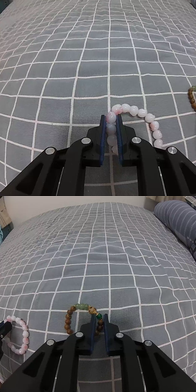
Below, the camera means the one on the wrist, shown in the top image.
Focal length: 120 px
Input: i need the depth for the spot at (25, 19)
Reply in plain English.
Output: Roughly 13.7 inches.
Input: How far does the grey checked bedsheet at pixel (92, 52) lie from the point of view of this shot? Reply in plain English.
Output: It's 8.0 inches away.
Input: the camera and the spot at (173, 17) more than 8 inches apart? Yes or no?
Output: Yes
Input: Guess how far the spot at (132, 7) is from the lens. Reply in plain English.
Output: About 13.4 inches.
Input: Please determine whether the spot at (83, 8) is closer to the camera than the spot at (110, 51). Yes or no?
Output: No
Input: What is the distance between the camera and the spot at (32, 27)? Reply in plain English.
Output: The spot at (32, 27) sits about 11.6 inches away.
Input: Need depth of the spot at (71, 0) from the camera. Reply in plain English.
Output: Estimated at 15.7 inches.
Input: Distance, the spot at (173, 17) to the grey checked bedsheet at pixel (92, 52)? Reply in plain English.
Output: About 16.7 inches.
